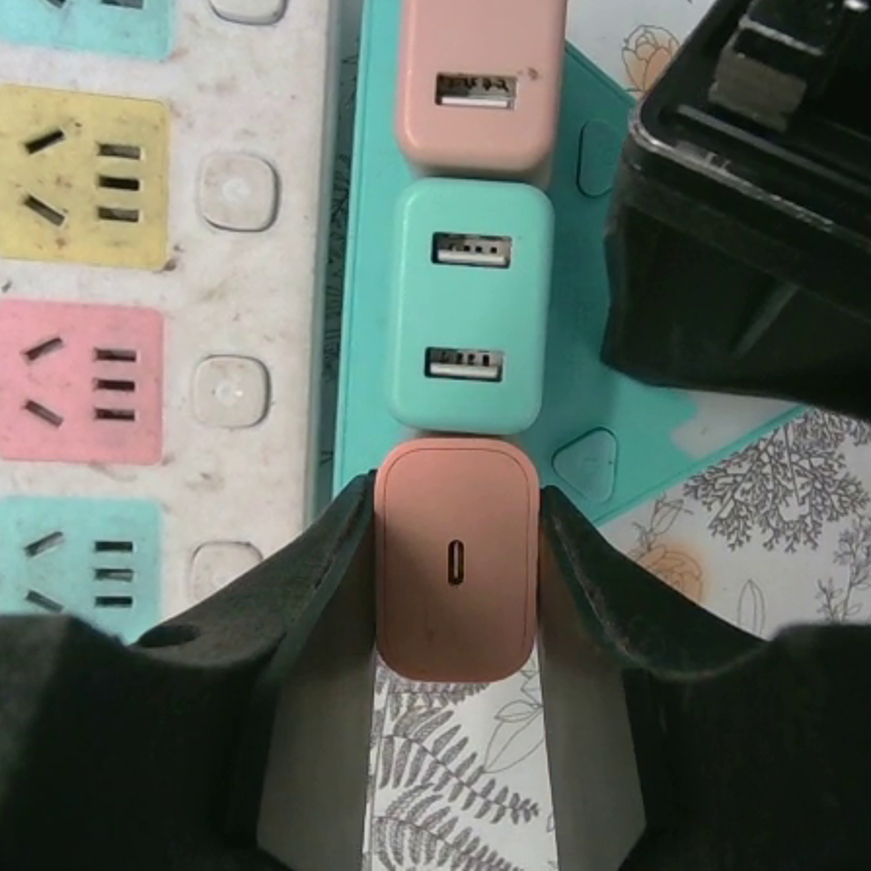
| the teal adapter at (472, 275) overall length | 4.0 centimeters. |
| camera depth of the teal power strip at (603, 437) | 16.5 centimeters. |
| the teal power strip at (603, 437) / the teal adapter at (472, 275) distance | 5.9 centimeters. |
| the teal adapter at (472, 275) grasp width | 2.4 centimeters. |
